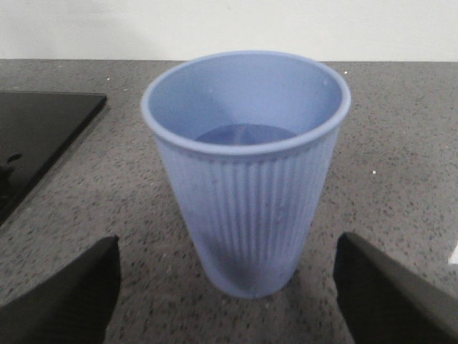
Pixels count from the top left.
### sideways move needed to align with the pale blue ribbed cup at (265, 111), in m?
right: 0.018 m

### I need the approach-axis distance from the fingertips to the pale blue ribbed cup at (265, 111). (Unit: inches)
3.4 in

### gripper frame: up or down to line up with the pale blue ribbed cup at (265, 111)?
up

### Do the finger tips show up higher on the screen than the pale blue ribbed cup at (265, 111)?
no

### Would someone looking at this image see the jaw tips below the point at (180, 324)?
no

